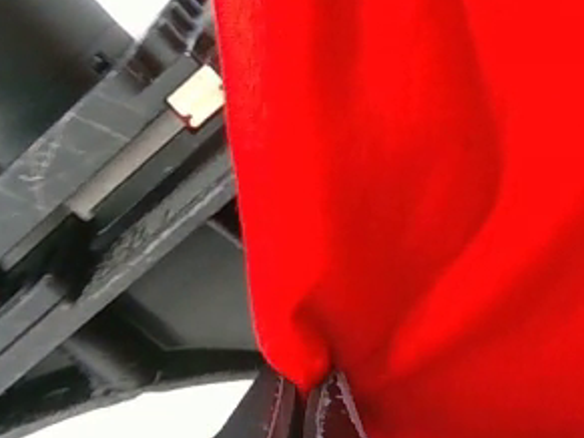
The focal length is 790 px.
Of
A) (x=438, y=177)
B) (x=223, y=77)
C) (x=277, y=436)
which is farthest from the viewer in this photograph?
(x=438, y=177)

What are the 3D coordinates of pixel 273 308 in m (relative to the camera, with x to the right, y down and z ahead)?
(-0.003, 0.015, 0.129)

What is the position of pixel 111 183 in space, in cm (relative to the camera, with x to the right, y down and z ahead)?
(-3.2, -0.6, 14.3)

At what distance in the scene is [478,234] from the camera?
152mm

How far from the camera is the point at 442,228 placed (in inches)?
5.93

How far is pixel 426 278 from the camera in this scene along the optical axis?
0.150m

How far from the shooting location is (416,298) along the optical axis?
0.491ft

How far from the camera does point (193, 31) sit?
0.440ft

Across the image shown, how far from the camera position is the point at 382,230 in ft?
0.471

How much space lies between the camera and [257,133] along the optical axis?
0.423ft

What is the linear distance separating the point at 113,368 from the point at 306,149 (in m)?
0.059

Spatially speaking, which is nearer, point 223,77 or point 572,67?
point 223,77

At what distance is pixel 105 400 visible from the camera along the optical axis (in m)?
0.156

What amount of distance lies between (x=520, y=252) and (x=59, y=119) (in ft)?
0.289

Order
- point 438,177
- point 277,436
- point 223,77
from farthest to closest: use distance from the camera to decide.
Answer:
point 438,177 > point 223,77 > point 277,436

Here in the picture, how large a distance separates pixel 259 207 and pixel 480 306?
0.050 metres

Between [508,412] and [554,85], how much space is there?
66 mm

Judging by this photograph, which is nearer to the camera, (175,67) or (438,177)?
(175,67)

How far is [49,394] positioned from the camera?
0.516 ft

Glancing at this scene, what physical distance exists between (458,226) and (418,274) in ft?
0.042

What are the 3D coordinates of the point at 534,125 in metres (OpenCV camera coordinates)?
(0.049, -0.019, 0.155)

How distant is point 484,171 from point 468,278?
2.2 cm

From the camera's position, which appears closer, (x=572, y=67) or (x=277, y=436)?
(x=277, y=436)
